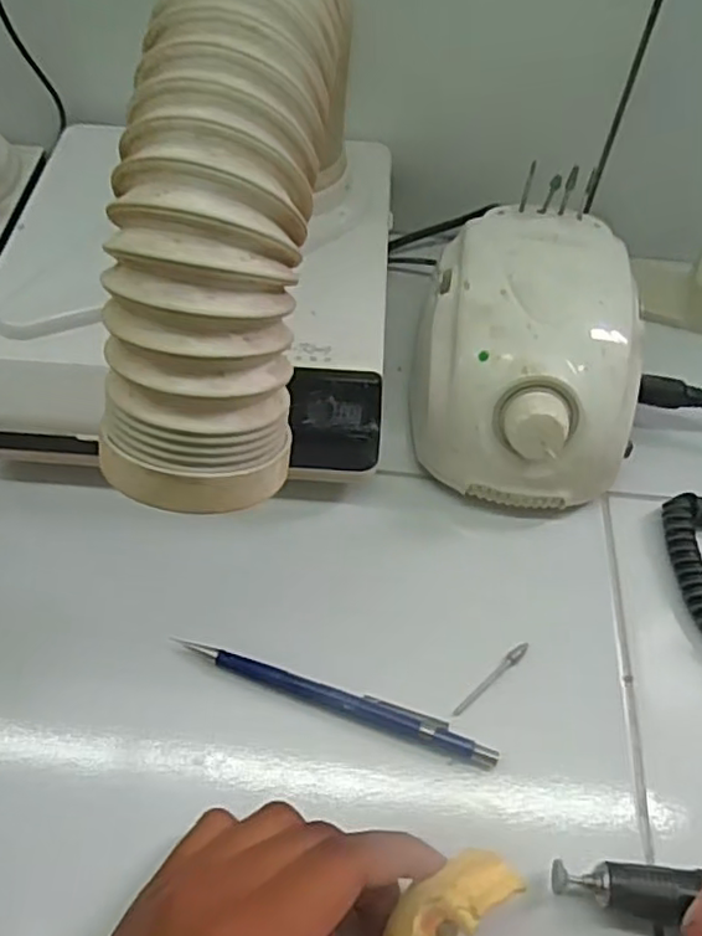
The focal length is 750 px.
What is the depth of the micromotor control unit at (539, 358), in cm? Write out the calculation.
Opposite edges: (516, 206), (516, 509)
True size across the view ≈ 15.2 cm
Size in pixels = 509 - 206 = 303 px
Depth = focal length · true size / size in pixels = 750 · 15.2 / 303 = 37.6 cm
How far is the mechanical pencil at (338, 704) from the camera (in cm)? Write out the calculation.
Opposite edges: (177, 641), (499, 757)
True size across the view ≈ 14.3 cm
Size in pixels = √((499 - 177)² + (757 - 641)²) = 342 px
Depth = focal length · true size / size in pixels = 750 · 14.3 / 342 = 31.4 cm
